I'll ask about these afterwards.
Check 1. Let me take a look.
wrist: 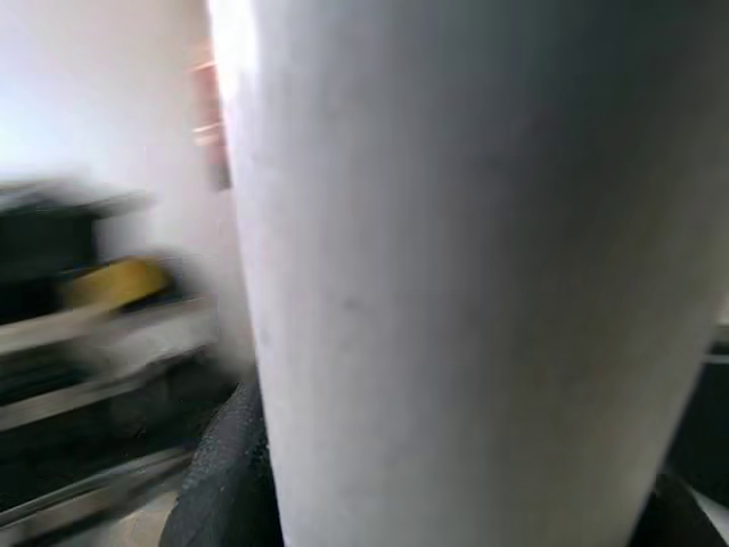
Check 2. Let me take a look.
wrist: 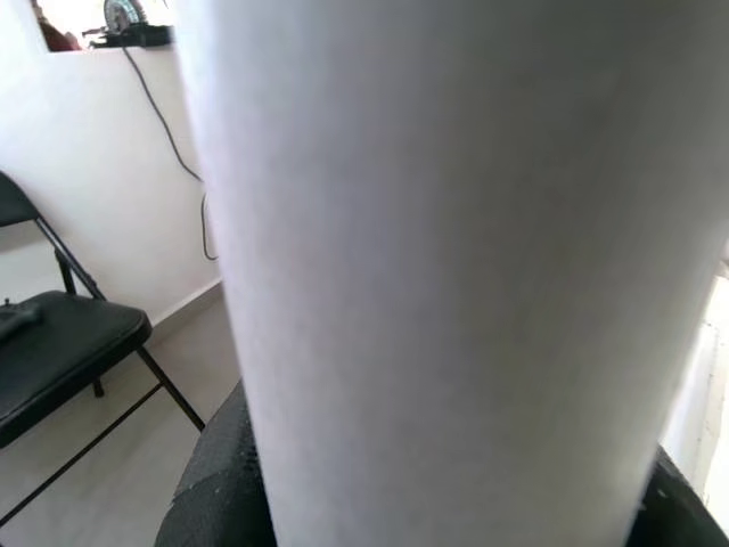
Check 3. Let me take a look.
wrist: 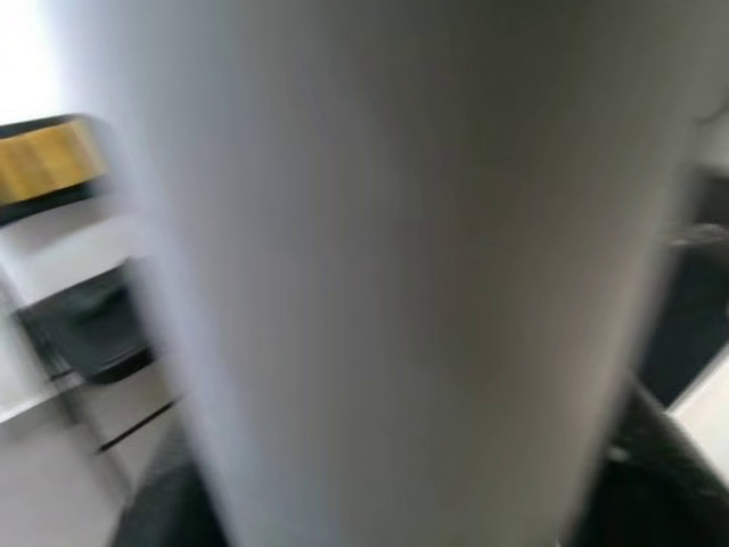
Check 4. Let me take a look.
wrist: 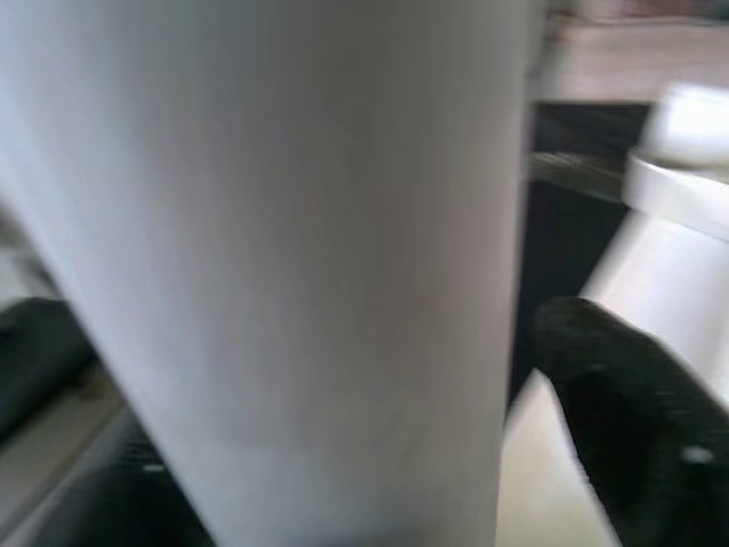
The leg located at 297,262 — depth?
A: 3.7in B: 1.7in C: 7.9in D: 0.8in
B
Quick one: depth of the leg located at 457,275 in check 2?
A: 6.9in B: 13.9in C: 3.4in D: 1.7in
D
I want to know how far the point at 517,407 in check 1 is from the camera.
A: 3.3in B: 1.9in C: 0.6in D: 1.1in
B
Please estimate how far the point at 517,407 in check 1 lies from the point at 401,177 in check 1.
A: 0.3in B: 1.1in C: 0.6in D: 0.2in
B
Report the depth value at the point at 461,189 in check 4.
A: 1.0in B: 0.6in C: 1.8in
C
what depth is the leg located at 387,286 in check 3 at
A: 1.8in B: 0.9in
A
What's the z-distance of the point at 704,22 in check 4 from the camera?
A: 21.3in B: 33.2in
B
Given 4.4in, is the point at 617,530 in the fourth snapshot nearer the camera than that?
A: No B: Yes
B
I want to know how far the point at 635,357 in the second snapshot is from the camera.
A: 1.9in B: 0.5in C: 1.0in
A
